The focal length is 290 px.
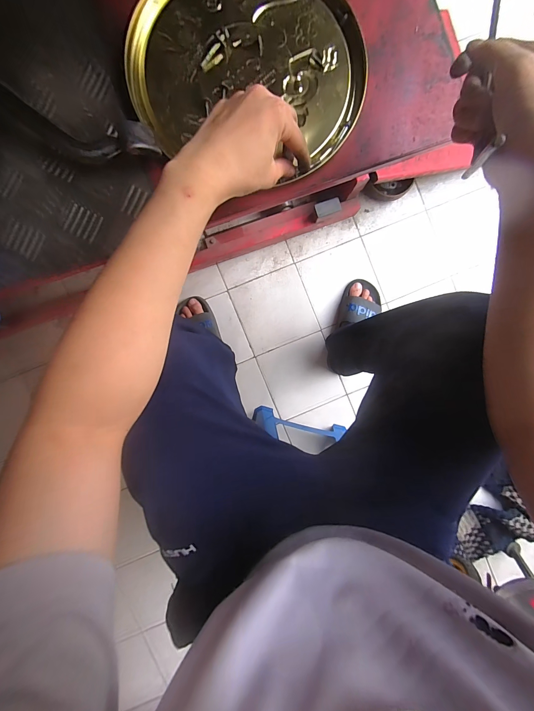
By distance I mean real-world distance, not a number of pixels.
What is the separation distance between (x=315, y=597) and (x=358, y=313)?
61.4cm

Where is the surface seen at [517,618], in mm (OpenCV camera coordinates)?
(163, 167, 196)

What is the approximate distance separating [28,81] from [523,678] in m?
0.640

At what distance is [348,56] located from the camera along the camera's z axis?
0.983 feet

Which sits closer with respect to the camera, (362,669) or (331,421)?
(362,669)

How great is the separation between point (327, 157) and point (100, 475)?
0.381m

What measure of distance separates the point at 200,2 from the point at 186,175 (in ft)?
0.819

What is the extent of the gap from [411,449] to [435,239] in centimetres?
63.7

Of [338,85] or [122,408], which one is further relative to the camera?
[338,85]

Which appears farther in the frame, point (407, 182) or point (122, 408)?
point (407, 182)

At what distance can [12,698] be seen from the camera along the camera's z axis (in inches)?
5.67

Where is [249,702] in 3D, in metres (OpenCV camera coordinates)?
(-0.008, 0.188, 0.179)

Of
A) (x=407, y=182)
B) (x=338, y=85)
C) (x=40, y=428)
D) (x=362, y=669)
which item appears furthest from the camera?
(x=407, y=182)

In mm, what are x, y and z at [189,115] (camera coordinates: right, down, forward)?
(-85, -273, 313)

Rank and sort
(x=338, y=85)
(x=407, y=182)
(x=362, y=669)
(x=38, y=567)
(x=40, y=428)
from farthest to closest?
(x=407, y=182), (x=338, y=85), (x=40, y=428), (x=362, y=669), (x=38, y=567)

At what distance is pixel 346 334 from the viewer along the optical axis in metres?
0.633

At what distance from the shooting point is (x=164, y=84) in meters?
0.308

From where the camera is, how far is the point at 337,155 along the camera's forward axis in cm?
31.7

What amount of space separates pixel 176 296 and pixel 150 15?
0.316 metres

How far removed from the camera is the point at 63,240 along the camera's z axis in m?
0.334

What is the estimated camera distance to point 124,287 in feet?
0.781

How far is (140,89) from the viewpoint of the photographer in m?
0.310

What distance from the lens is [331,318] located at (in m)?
0.780
